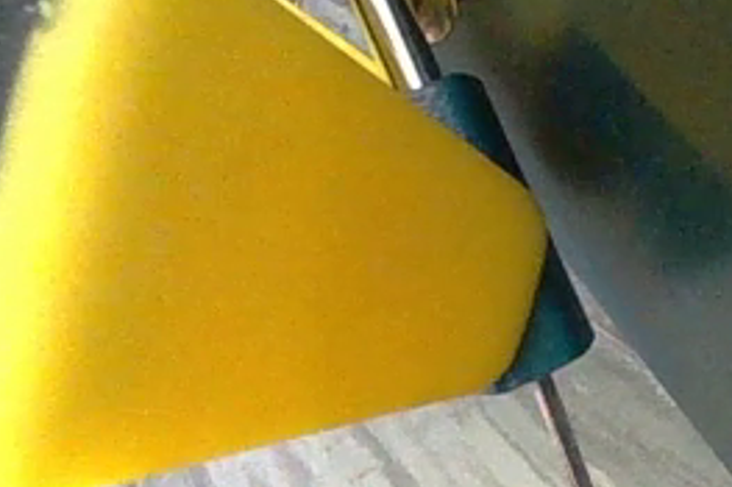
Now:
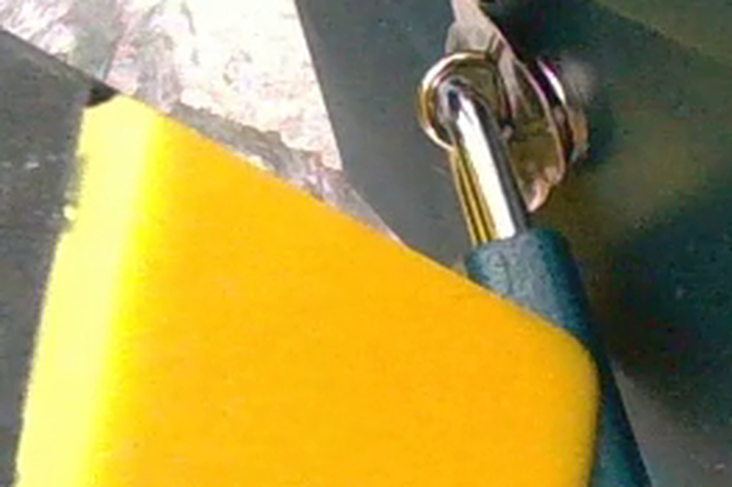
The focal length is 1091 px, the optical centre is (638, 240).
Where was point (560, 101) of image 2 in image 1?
moved
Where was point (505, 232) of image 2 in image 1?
moved
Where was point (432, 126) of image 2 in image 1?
moved
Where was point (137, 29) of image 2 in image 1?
out of view
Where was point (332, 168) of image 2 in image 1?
out of view
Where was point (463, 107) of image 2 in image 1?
moved
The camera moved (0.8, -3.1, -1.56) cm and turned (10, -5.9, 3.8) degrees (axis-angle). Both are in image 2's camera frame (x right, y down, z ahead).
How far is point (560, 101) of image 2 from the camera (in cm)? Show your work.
Match in image 1: it moved, so can't triangulate
Depth by eye ≈ 9.4 cm
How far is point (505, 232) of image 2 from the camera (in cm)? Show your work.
Match in image 1: it moved, so can't triangulate
Depth by eye ≈ 8.9 cm
